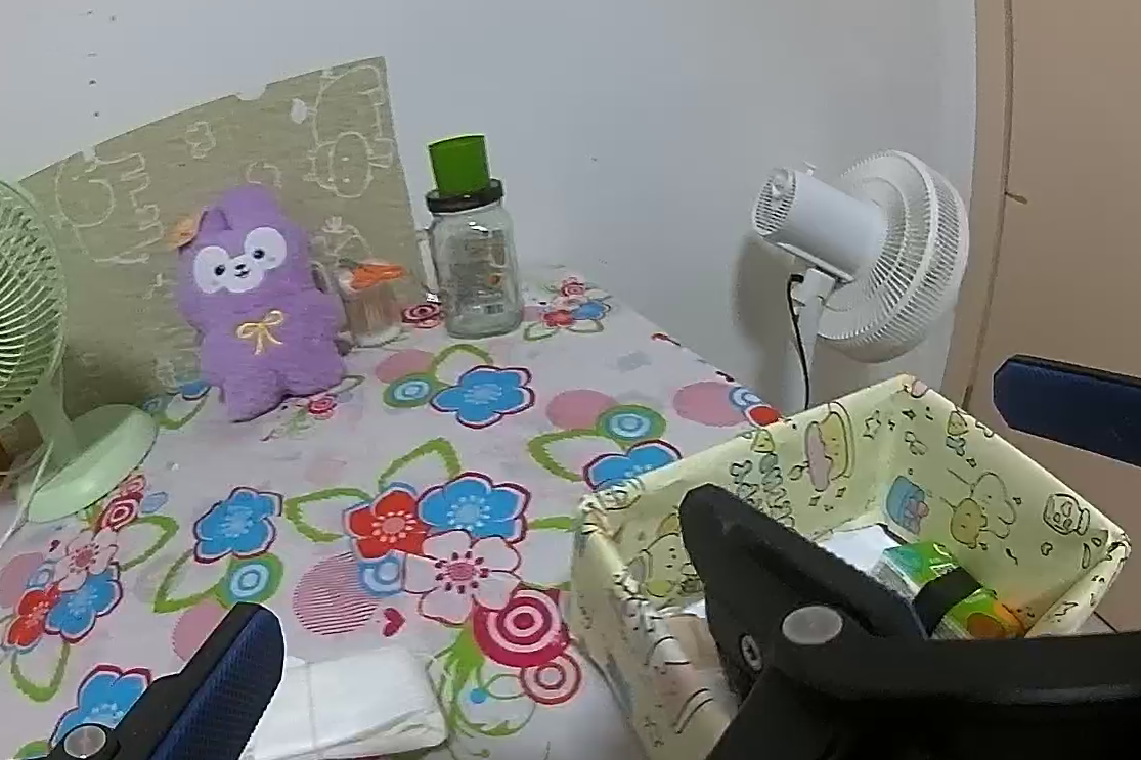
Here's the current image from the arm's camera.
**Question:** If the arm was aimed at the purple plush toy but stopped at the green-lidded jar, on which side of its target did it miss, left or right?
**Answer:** right

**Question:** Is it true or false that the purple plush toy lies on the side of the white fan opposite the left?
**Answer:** false

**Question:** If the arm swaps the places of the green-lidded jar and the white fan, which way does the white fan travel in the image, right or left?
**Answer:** left

